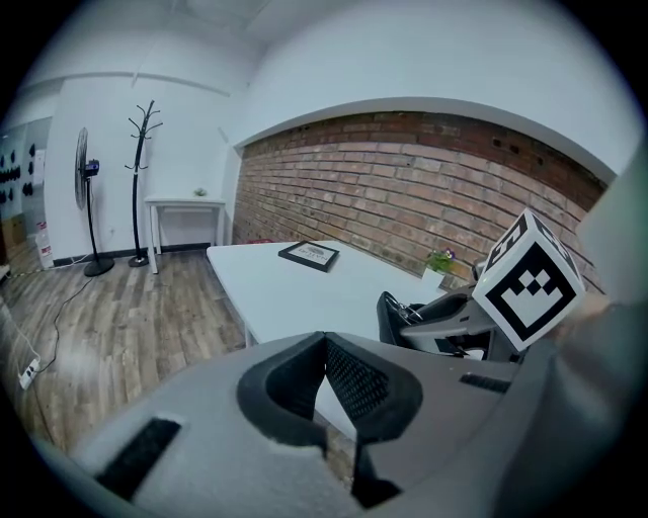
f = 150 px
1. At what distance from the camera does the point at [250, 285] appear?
26.7 centimetres
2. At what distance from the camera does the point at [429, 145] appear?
46.7 centimetres
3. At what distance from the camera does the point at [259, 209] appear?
135.9 centimetres
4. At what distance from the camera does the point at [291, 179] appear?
102.8 centimetres
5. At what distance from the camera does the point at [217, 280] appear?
134.4 centimetres
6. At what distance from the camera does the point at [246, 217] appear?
158.2 centimetres
